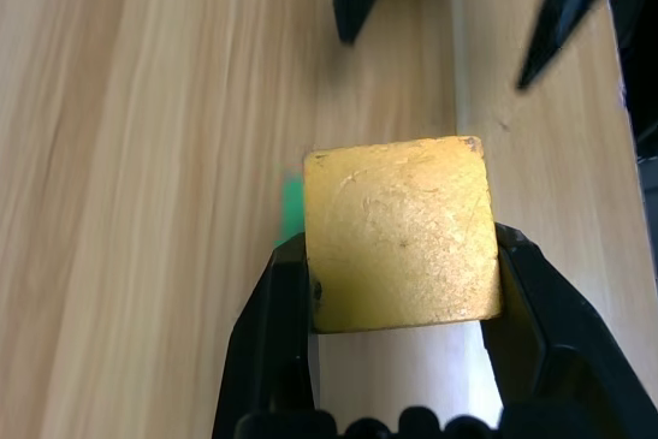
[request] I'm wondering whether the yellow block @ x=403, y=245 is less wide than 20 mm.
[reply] Nope
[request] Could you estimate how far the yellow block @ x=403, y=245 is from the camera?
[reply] 103 mm
